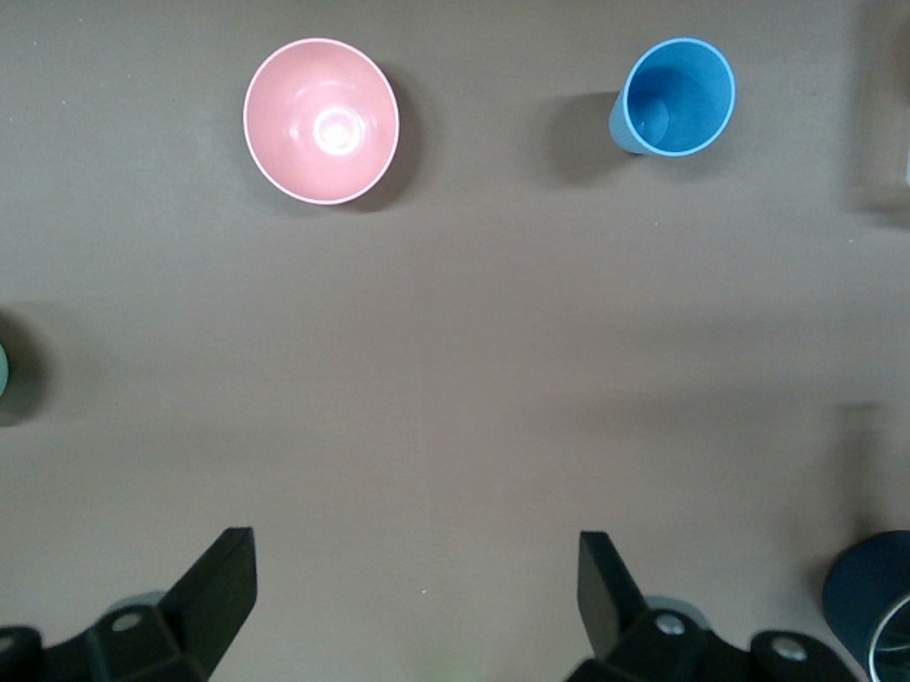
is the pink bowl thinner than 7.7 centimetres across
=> no
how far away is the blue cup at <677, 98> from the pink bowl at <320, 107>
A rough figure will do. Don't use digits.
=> thirty-two centimetres
